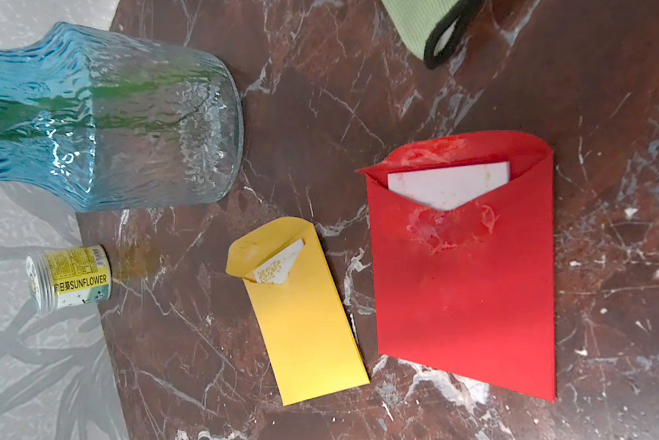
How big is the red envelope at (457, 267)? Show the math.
Real size ≈ 12.2 cm
Edge pixels: (456, 135), (458, 373)
Size in the image = √((458 − 456)² + (373 − 135)²) = 238 px
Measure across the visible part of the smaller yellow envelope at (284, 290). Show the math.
Real size ≈ 12.8 cm
Edge pixels: (261, 226), (323, 394)
Size in the image = √((323 − 261)² + (394 − 226)²) = 179 px
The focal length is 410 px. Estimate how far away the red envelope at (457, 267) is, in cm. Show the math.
Depth = focal length × real size ÷ size in the image = 410 × 12.2 ÷ 238 = 21.0 cm
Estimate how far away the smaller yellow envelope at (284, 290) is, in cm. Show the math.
Depth = focal length × real size ÷ size in the image = 410 × 12.8 ÷ 179 = 29.3 cm
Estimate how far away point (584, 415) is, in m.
0.190
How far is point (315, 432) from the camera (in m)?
0.328
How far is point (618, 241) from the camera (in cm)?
17.2
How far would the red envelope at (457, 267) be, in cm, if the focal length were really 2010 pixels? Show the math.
Depth = focal length × real size ÷ size in the image = 2010 × 12.2 ÷ 238 = 103.0 cm
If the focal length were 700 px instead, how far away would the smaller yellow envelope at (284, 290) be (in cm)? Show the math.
Depth = focal length × real size ÷ size in the image = 700 × 12.8 ÷ 179 = 50.1 cm
